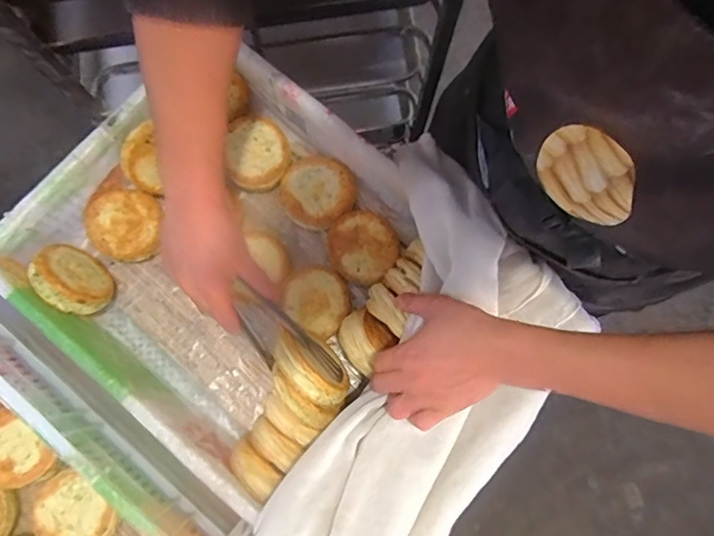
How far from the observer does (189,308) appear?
27.08 inches

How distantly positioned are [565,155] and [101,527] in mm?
640

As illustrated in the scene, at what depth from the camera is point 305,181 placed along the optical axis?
2.264ft

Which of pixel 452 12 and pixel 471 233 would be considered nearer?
pixel 471 233

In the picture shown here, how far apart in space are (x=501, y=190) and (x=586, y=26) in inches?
10.75

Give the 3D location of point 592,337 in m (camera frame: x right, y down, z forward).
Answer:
(0.203, 0.060, 0.436)

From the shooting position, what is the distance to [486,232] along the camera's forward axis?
1.782 feet

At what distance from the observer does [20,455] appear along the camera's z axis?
1.996 feet

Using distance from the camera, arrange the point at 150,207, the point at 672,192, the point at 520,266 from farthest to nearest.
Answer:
the point at 150,207
the point at 520,266
the point at 672,192

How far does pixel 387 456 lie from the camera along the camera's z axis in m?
0.53

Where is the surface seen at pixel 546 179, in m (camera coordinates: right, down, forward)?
(0.146, -0.068, 0.387)

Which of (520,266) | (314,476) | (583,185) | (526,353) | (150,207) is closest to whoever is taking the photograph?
(583,185)

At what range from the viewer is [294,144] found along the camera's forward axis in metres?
0.72

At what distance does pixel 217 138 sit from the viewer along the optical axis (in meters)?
0.47

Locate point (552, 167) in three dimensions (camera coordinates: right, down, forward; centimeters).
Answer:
(14.7, -7.6, 37.9)

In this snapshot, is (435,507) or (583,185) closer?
(583,185)

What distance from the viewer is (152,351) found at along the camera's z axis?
67.6cm

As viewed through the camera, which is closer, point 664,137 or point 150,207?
point 664,137

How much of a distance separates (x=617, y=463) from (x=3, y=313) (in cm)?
153.2

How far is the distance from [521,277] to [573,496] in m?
1.14

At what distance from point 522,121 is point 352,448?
14.05 inches

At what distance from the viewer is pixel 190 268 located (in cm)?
50.4

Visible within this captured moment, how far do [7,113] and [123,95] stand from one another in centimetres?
99.3
